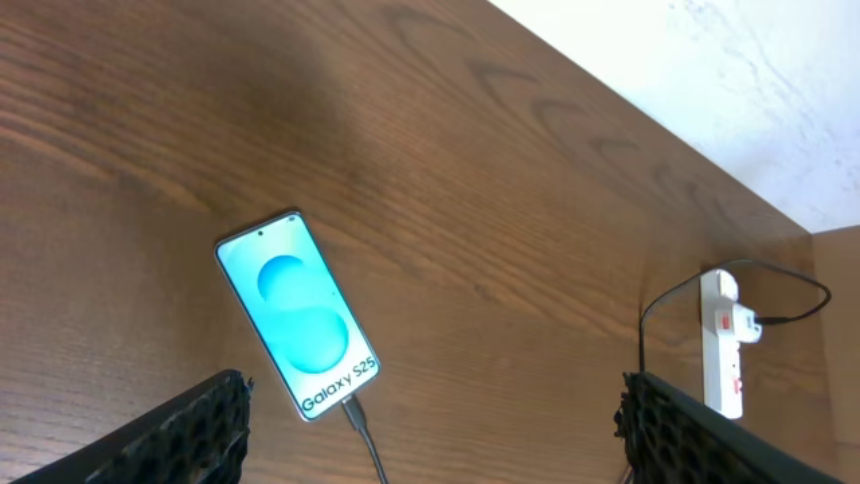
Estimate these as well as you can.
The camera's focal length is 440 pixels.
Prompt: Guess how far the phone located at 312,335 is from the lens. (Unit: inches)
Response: 12.9 inches

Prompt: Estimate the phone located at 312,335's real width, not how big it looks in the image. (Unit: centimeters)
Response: 6.7 centimeters

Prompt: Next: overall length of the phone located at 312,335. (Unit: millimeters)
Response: 146 millimeters

